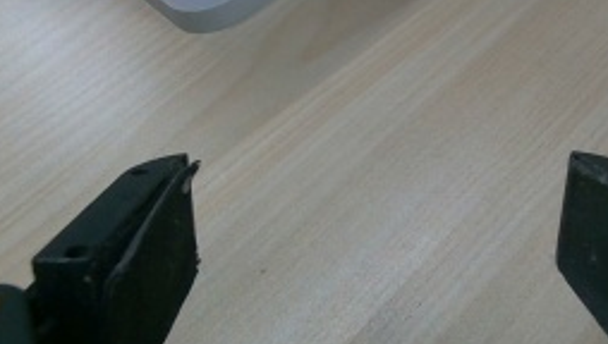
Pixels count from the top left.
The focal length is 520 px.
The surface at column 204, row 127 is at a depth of 7.8in.
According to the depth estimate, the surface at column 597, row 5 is 7.4in from the camera.
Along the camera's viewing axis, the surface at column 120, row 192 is 3.4in out.
